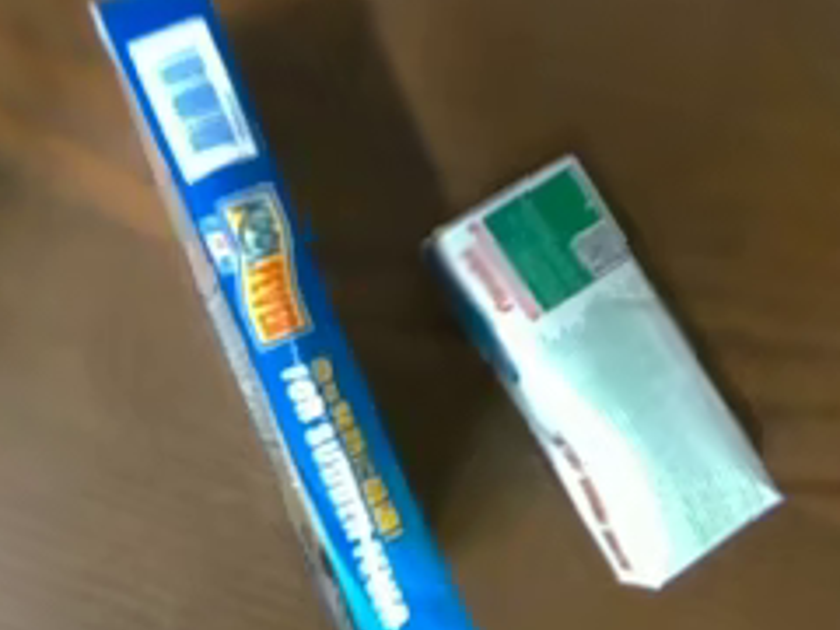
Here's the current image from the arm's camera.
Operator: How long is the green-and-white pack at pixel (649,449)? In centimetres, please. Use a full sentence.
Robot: A ruler laid along the green-and-white pack at pixel (649,449) would read about 11.9 cm.
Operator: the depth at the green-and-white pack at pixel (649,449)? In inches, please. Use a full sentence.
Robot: From where the picture was taken, the green-and-white pack at pixel (649,449) is about 12.9 in away.
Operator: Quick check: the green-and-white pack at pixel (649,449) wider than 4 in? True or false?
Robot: False
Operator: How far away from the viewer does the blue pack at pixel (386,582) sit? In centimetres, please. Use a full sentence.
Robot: The camera is separated from the blue pack at pixel (386,582) by 24.0 cm.
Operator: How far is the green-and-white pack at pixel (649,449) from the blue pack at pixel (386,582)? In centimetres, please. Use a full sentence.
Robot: Measured in 3D, the distance from the green-and-white pack at pixel (649,449) to the blue pack at pixel (386,582) is 12.0 cm.
